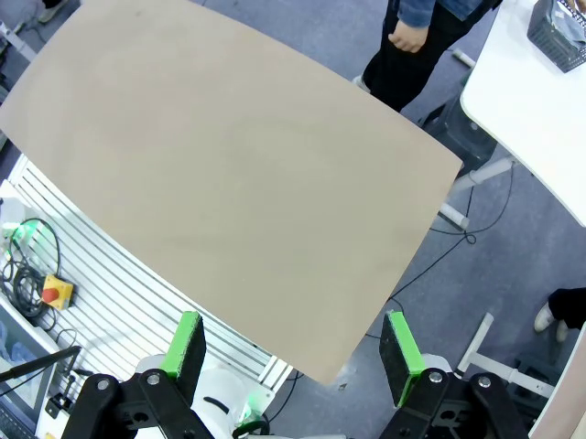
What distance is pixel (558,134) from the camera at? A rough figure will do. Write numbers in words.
Seventy-six centimetres.
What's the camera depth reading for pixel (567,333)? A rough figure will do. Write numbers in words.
One hundred fifty-three centimetres.
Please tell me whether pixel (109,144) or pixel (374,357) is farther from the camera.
Pixel (374,357).
